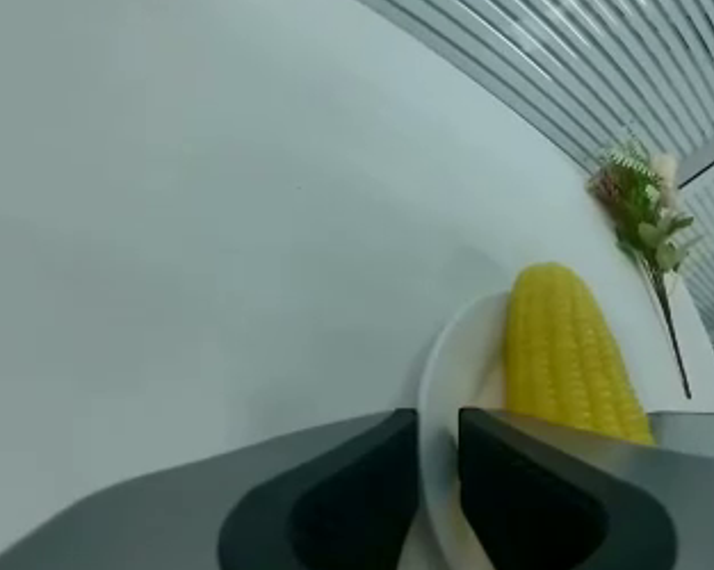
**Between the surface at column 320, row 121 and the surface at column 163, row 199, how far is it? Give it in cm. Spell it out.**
nine centimetres

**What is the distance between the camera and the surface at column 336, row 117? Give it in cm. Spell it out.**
eighteen centimetres

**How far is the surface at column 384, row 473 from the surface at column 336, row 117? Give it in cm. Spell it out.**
seventeen centimetres

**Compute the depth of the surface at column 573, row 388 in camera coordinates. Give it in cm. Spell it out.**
eleven centimetres

